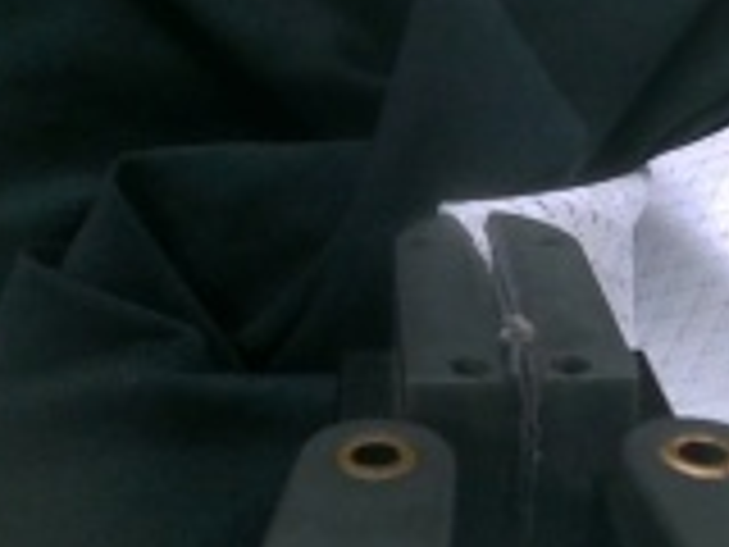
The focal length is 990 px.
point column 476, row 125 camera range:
6.1 in
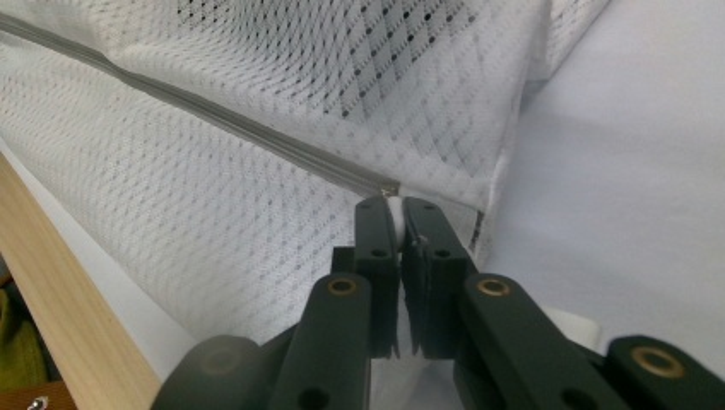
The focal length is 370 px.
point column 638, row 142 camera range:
5.3 in
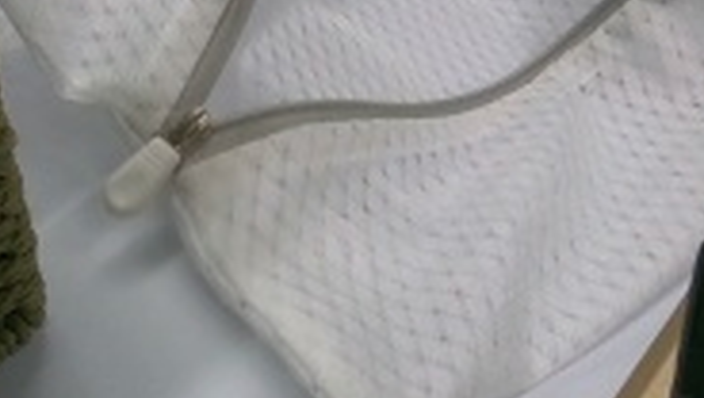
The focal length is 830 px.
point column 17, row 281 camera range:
5.9 in
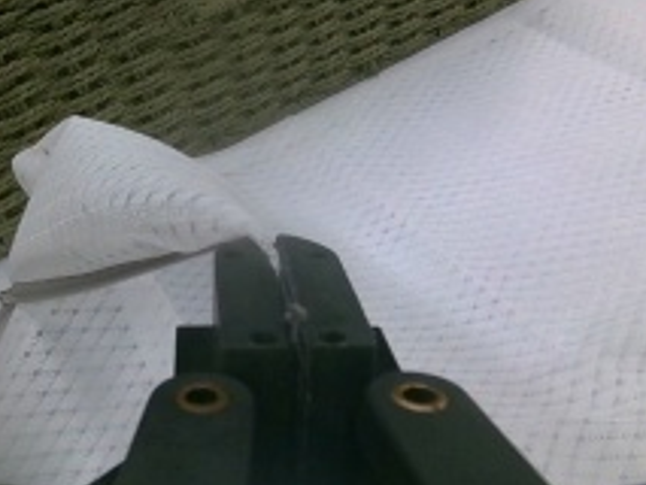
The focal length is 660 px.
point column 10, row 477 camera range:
8.0 in
